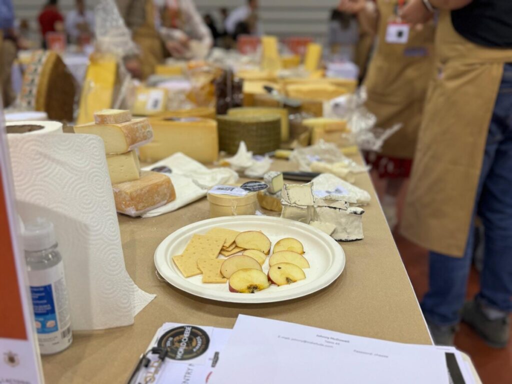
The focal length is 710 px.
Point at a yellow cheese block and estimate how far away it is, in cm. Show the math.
Position in the image: (183, 140)
Endpoints: (139, 149), (217, 137)
Span in the image = sqrt((217 - 139)^2 + (149 - 137)^2) = 79 px
True span: about 16.6 cm
Depth = focal length * true span / span in the image = 710 * 16.6 / 79 = 149.2 cm
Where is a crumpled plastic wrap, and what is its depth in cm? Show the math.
Position in the image: (326, 161)
Endpoints: (292, 152), (368, 169)
Span in the image = sqrt((368 - 292)^2 + (169 - 152)^2) = 78 px
True span: about 16.1 cm
Depth = focal length * true span / span in the image = 710 * 16.1 / 78 = 146.6 cm
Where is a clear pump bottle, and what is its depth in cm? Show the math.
Position in the image: (47, 286)
Endpoints: (37, 218), (57, 352)
Span in the image = sqrt((57 - 37)^2 + (352 - 218)^2) = 135 px
True span: about 15.9 cm
Depth = focal length * true span / span in the image = 710 * 15.9 / 135 = 83.6 cm
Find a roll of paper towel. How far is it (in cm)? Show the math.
Position in the image: (79, 221)
Endpoints: (39, 122), (119, 326)
Span in the image = sqrt((119 - 39)^2 + (326 - 122)^2) = 219 px
True span: about 27.5 cm
Depth = focal length * true span / span in the image = 710 * 27.5 / 219 = 89.2 cm
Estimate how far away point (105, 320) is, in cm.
91.6
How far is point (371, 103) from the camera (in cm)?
232.1
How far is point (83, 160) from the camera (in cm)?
88.3
